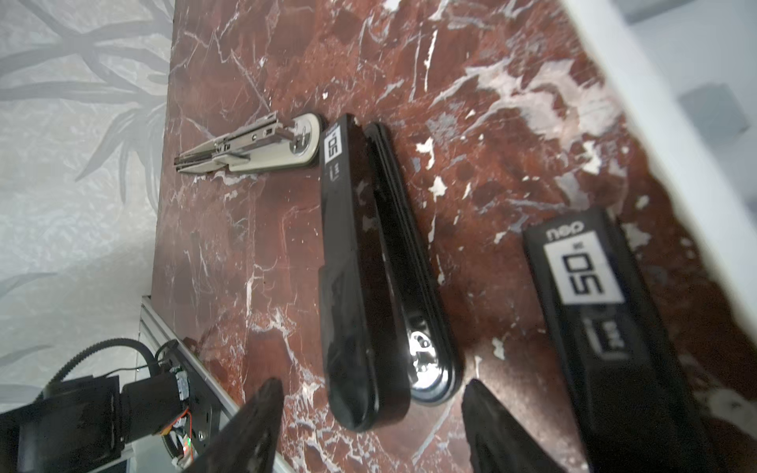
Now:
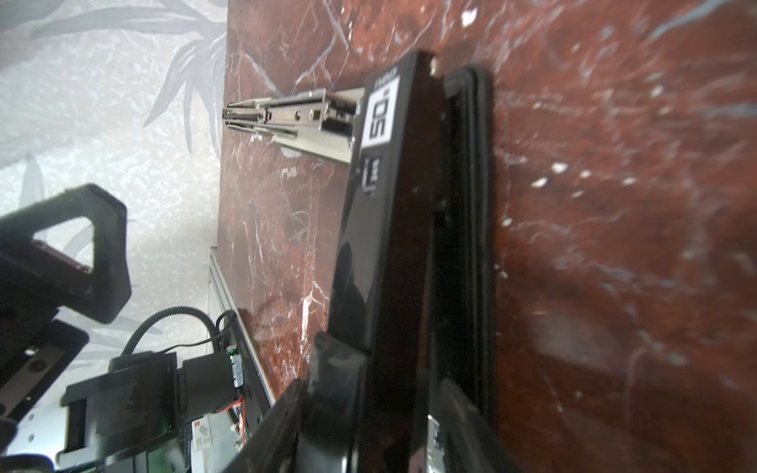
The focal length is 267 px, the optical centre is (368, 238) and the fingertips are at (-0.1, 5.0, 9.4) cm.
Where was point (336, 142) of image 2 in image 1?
[280, 151]
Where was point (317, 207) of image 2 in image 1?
[254, 211]
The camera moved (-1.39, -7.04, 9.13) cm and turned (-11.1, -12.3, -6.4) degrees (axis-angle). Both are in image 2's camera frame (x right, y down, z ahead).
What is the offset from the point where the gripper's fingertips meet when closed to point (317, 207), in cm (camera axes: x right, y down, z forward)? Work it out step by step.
In image 1: (254, 211)
Lens distortion: small
With the camera's turn undone = (254, 211) rotated by (11.1, 12.3, 6.4) degrees = (320, 151)
Disparity in y = 151 - 207 = -56 px
Pixels from centre = 151 - 238 = -87 px
Depth = (focal length × move down - pixels from centre × move ahead) / disparity = (267 × (-7.04) - (-87) × 9.13) / (-56) = (-1879.68 - (-794.31)) / (-56) = -1085.37 / (-56) = 19.4 cm
Right of the camera ≈ -3.7 cm
Down from the camera ≈ -2.1 cm
From the fingertips = (right, down, depth) - fingertips = (-3.7, -2.1, 19.4) - (-0.1, 5.0, 9.4) = (-3.6, -7.1, 10.0) cm
If I closed now, would that point be between the fingertips? no
